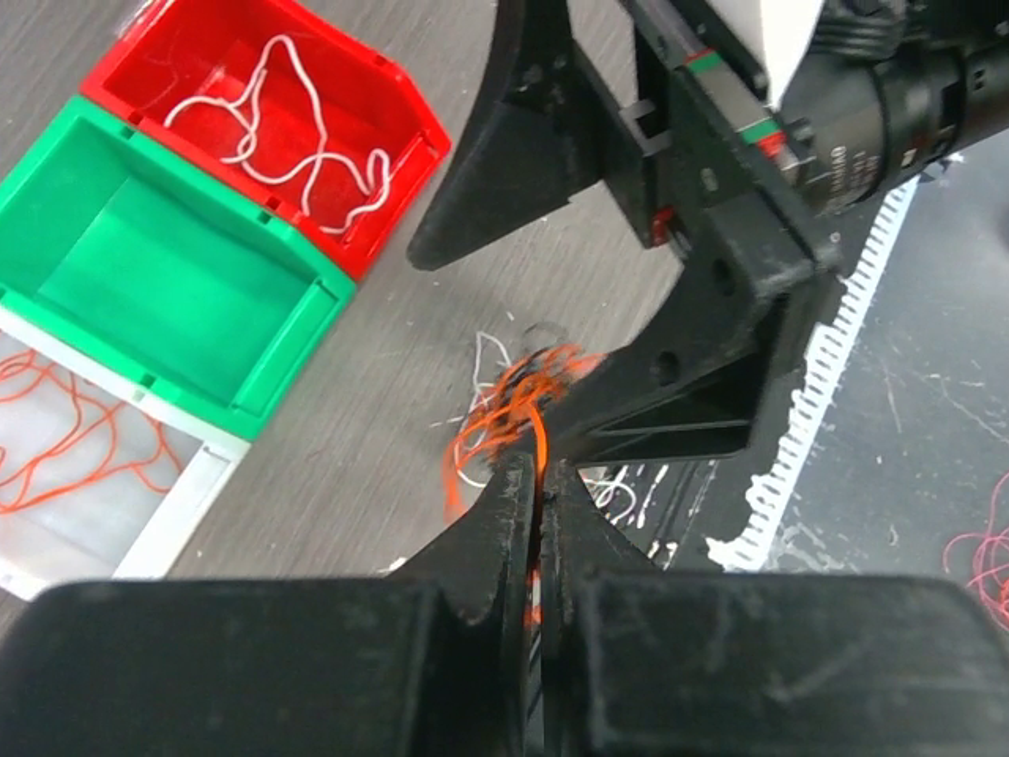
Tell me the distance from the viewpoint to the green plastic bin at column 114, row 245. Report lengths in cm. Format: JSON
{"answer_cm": 44.5}

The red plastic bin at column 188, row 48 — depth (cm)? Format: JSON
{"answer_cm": 43.1}

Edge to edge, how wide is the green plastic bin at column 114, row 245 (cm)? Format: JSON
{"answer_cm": 11.9}

